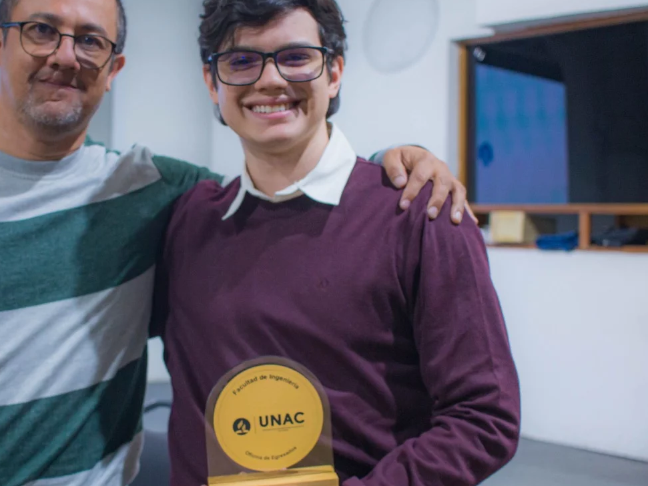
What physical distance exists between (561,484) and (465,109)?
2072 millimetres

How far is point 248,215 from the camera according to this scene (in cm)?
117

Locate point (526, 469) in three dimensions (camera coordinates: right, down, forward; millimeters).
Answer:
(931, 1051, 3639)

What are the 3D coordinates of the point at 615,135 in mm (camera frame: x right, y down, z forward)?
(1458, -539, 3988)

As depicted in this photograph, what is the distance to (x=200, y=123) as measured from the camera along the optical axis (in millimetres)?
5314

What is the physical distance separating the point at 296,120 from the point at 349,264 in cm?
23

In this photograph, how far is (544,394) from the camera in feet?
13.5

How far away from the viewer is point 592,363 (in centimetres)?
397

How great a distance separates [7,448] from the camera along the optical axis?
47.4 inches

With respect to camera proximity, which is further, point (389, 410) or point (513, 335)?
point (513, 335)

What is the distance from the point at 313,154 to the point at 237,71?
169 mm

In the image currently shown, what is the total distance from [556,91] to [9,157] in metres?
3.45

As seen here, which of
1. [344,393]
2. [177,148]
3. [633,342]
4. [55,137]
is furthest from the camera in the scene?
[177,148]

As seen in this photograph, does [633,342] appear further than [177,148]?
No

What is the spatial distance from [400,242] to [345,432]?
269 millimetres

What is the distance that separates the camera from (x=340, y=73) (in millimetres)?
1219

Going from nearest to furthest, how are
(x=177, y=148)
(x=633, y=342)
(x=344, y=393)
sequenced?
(x=344, y=393) < (x=633, y=342) < (x=177, y=148)

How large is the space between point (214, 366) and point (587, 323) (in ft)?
10.7

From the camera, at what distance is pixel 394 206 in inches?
43.4

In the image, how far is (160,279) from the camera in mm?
1375

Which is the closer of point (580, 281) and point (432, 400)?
point (432, 400)

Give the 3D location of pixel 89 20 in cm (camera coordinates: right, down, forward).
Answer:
(-42, -40, 132)

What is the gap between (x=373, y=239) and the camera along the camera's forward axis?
1.08 m
